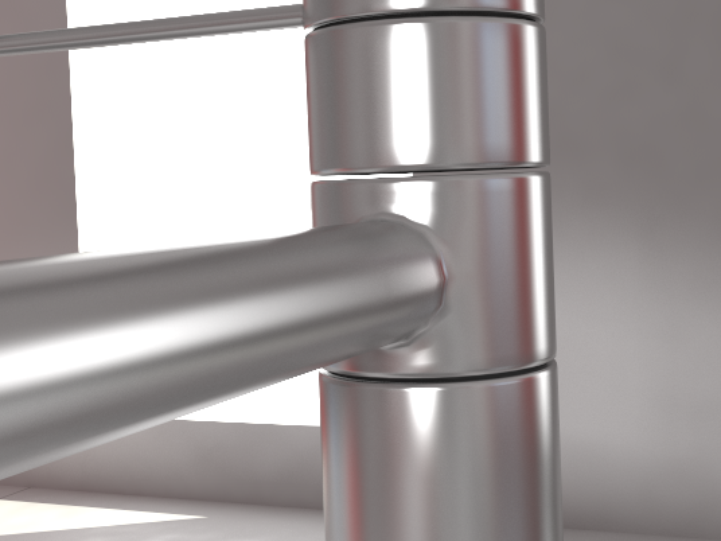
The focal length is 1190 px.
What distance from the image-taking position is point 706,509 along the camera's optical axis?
3700mm

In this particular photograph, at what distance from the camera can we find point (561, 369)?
152 inches

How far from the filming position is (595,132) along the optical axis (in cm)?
375

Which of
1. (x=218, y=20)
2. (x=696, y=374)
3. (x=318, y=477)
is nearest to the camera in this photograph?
(x=218, y=20)

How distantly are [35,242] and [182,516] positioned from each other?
4.09 feet

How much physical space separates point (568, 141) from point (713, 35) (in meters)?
0.55

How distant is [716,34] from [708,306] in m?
0.83

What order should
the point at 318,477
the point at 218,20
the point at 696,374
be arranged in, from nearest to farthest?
the point at 218,20 < the point at 696,374 < the point at 318,477

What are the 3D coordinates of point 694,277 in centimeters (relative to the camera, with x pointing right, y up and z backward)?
(104, -2, -366)

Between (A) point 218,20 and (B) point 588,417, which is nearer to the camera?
(A) point 218,20

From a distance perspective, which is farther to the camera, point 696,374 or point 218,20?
point 696,374

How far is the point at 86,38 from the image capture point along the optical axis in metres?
0.23

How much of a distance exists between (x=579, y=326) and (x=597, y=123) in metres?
0.65

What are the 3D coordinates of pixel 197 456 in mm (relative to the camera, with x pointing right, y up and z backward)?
(-604, -690, -4485)

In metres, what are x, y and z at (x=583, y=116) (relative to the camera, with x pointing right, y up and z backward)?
(0.71, 0.49, -3.76)

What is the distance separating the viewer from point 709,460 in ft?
12.1

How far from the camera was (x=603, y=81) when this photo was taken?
372 cm

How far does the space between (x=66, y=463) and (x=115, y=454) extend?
0.78ft

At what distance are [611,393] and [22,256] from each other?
7.81 feet

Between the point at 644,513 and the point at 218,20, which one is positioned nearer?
the point at 218,20

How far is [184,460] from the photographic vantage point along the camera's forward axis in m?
4.51

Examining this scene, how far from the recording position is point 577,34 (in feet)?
12.3

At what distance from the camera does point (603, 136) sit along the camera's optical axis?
374cm
